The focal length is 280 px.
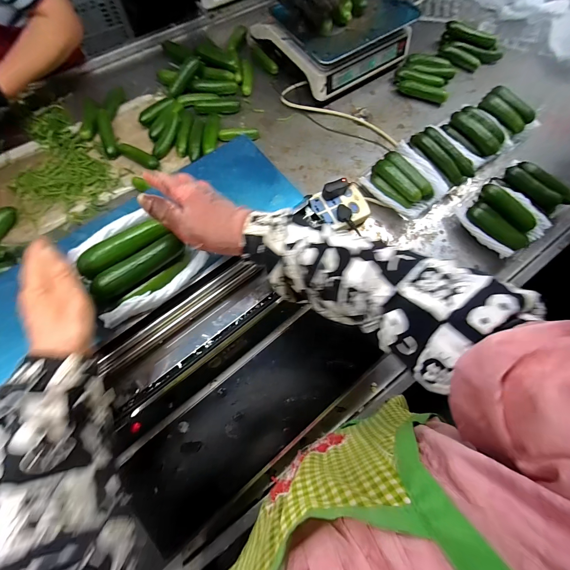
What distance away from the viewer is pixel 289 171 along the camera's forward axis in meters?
0.679

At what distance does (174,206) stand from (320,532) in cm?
32.2

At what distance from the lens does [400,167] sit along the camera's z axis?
602mm

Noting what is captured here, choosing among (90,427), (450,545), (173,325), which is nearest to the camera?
(450,545)

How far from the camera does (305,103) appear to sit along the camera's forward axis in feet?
2.483

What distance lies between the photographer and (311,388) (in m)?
0.409

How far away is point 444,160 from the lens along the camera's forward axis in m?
0.644

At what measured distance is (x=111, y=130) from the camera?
2.216 feet

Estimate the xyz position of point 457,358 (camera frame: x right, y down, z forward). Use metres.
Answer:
(0.130, 0.055, 0.208)

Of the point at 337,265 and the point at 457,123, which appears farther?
the point at 457,123

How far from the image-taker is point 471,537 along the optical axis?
0.155 meters

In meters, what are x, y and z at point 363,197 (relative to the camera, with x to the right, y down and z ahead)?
(0.179, -0.200, 0.634)

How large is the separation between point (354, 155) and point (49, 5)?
2.480 feet

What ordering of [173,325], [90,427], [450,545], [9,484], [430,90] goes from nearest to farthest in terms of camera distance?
[450,545], [9,484], [90,427], [173,325], [430,90]

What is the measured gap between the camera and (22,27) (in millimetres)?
587

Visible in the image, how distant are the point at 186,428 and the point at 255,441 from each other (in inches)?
3.74

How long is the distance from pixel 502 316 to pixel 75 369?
1.176 ft

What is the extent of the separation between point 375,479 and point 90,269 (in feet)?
1.194

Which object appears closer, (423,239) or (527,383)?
(527,383)

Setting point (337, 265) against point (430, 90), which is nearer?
point (337, 265)

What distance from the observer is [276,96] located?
2.476 feet

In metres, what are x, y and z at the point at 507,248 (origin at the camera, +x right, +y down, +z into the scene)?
(0.475, -0.077, 0.591)

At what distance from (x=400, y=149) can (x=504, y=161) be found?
307 mm
